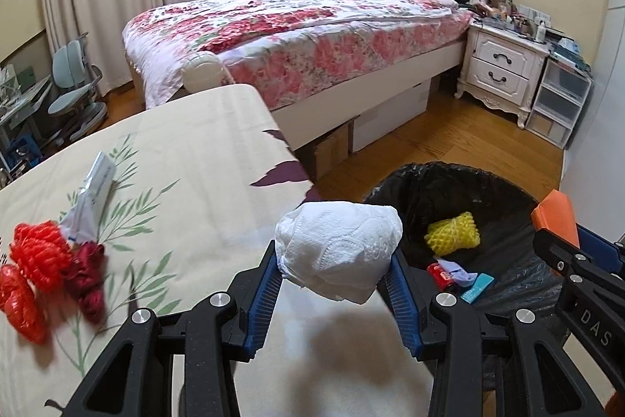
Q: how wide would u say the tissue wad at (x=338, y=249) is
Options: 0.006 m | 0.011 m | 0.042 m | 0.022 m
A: 0.042 m
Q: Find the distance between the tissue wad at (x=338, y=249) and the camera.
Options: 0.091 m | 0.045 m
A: 0.091 m
